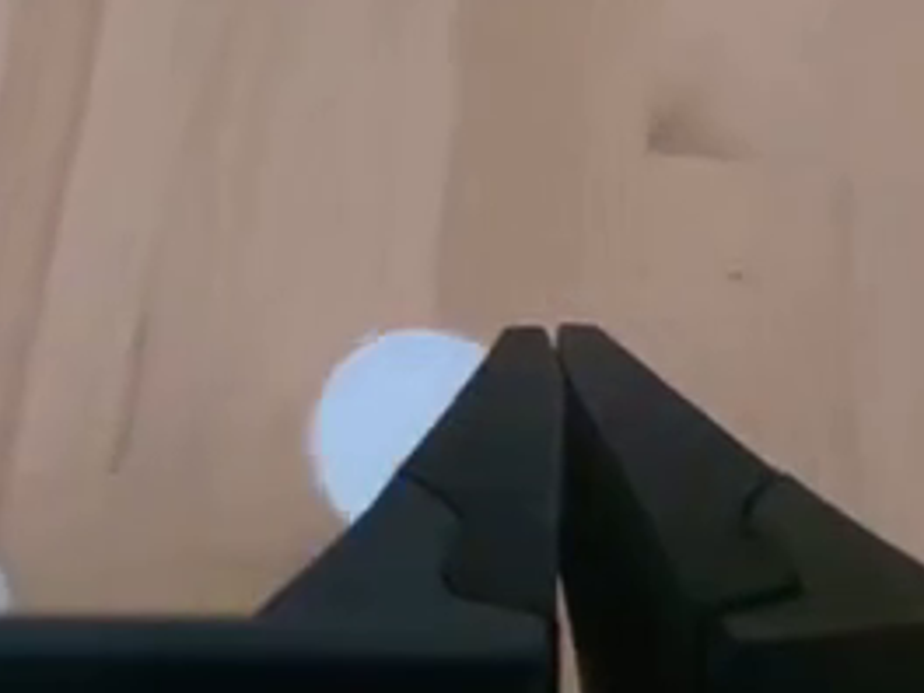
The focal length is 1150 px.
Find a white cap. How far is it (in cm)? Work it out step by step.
Position in the image: (407, 369)
Edges: (320, 477), (436, 332)
Apparent size = √((436 - 320)² + (477 - 332)²) = 186 px
Actual size ≈ 3.1 cm
Depth = focal length × actual size / apparent size = 1150 × 3.1 / 186 = 19.2 cm
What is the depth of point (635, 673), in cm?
7.4
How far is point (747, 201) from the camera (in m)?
0.264
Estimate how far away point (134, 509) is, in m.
0.256
